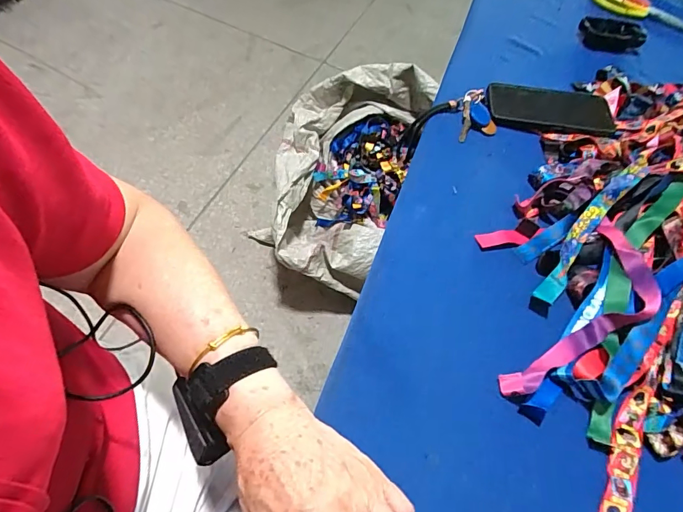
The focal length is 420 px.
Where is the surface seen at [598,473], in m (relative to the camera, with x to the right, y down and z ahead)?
(0.211, 0.179, 0.344)

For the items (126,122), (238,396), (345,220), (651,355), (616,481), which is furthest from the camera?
(126,122)

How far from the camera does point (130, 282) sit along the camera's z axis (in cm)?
33.5

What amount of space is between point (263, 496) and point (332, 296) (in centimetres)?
96.4

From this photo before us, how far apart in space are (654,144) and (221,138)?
126.2cm

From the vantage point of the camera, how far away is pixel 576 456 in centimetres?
35.0

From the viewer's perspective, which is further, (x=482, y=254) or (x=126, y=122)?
(x=126, y=122)

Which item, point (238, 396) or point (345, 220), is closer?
point (238, 396)

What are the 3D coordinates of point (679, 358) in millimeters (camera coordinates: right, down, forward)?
(329, 99, 406)

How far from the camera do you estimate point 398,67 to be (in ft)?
3.431

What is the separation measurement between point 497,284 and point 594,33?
568mm

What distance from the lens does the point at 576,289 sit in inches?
16.61

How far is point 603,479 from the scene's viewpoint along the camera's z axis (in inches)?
13.44

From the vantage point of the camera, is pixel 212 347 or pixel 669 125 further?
pixel 669 125

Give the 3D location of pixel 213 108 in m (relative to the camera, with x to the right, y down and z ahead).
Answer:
(-0.455, -0.525, 1.492)

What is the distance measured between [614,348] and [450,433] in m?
0.182

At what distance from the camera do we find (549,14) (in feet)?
2.525

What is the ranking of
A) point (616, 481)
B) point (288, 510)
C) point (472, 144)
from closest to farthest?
point (288, 510) < point (616, 481) < point (472, 144)

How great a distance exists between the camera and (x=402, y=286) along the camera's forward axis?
41.2 cm

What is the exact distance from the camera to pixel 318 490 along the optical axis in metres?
0.258

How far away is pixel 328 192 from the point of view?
1.069m

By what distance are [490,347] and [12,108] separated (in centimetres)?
39.8

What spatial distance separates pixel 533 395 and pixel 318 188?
2.666ft
